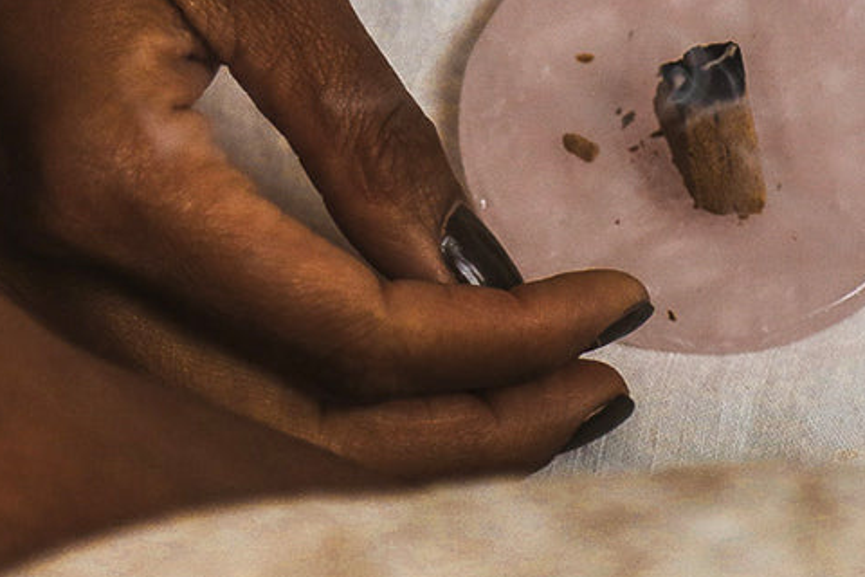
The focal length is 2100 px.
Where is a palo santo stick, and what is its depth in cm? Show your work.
Pixel: (712, 128)
Edge pixels: (692, 47), (734, 213)
Apparent size = sqrt((734 - 692)**2 + (213 - 47)**2) = 171 px
Actual size ~ 3.0 cm
Depth = focal length * actual size / apparent size = 2100 * 3.0 / 171 = 36.8 cm
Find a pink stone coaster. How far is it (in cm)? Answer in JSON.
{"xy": [802, 94], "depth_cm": 38.6}
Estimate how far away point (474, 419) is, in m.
0.35
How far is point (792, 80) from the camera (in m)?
0.39
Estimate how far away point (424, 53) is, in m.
0.40
